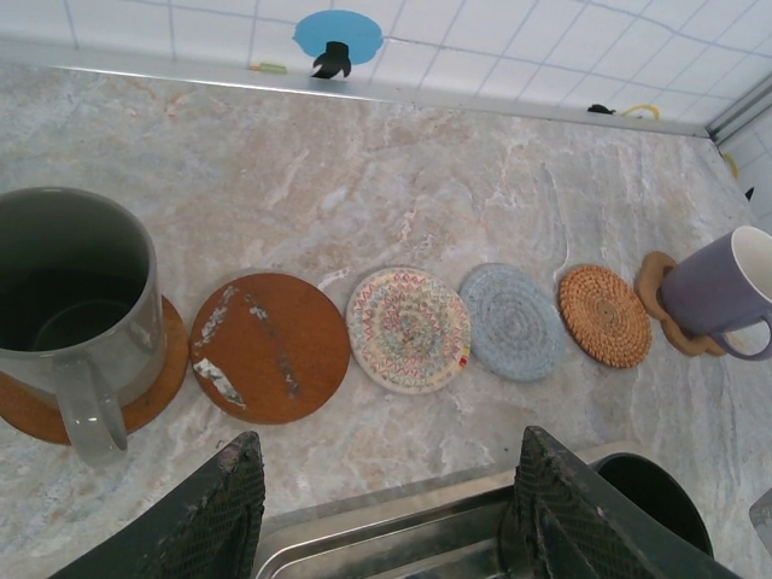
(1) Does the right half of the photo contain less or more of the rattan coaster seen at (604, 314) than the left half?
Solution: more
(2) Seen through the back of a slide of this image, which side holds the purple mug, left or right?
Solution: left
